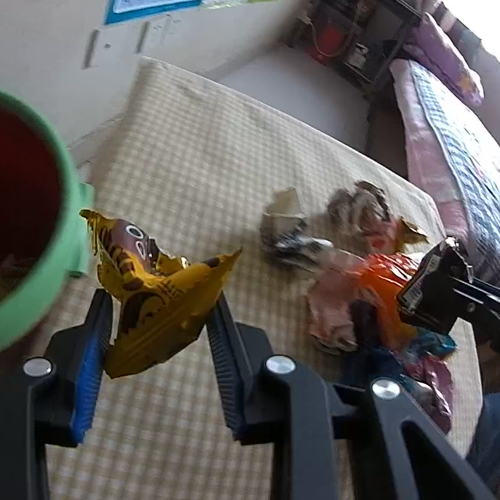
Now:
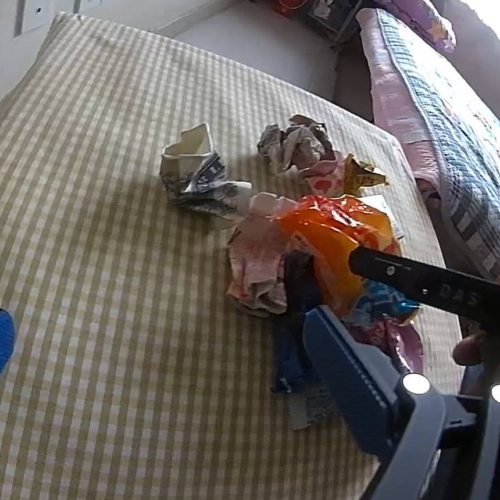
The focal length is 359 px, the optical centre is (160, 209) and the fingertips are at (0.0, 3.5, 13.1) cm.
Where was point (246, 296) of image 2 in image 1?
[326, 337]
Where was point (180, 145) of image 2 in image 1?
[274, 205]
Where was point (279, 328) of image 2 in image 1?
[349, 364]
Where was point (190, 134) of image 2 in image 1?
[281, 195]
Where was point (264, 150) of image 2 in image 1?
[333, 211]
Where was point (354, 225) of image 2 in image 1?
[409, 280]
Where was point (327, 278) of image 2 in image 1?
[386, 323]
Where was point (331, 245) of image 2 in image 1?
[392, 296]
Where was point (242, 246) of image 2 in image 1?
[318, 294]
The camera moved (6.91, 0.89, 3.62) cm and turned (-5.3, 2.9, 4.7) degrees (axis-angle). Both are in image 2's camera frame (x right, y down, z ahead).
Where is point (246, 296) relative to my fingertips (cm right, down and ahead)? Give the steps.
Same point in image 1: (326, 337)
Lens distortion: too large to triangulate
Depth by eye: about 23.2 cm
Right of the camera: about 5.8 cm
Down from the camera: about 5.9 cm
Offset = (right, down, depth) - fingertips = (5.8, 5.9, 23.2) - (0.0, 3.5, 13.1) = (5.8, 2.4, 10.1) cm
Between the fingers? no
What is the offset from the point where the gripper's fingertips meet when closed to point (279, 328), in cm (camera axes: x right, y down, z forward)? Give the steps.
Same point in image 1: (349, 364)
Lens distortion: too large to triangulate
Depth by eye: about 22.5 cm
Right of the camera: about 8.2 cm
Down from the camera: about 8.1 cm
Offset = (right, down, depth) - fingertips = (8.2, 8.1, 22.5) - (0.0, 3.5, 13.1) = (8.2, 4.6, 9.4) cm
Between the fingers? no
